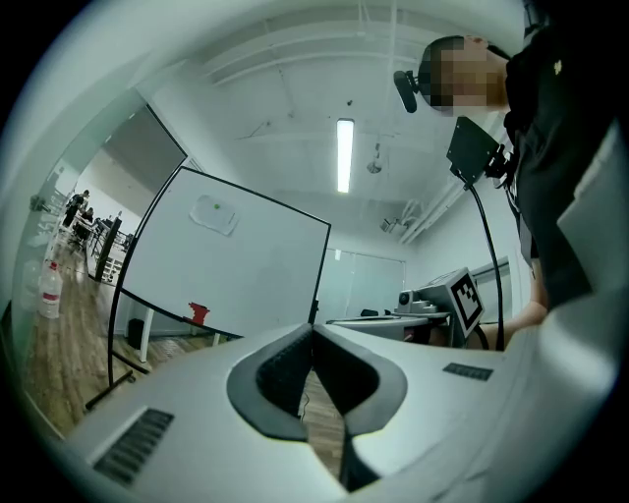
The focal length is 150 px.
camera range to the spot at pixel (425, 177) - 2.14 m.
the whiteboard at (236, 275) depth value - 0.77 m.
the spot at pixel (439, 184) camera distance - 1.90 m.
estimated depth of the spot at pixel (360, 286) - 2.95 m.
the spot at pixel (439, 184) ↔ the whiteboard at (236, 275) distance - 3.03 m.
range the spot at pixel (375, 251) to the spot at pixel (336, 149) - 2.23 m.
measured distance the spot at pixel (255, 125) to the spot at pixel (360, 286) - 3.66 m.
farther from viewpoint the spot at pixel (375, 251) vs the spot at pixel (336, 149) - The spot at pixel (375, 251).
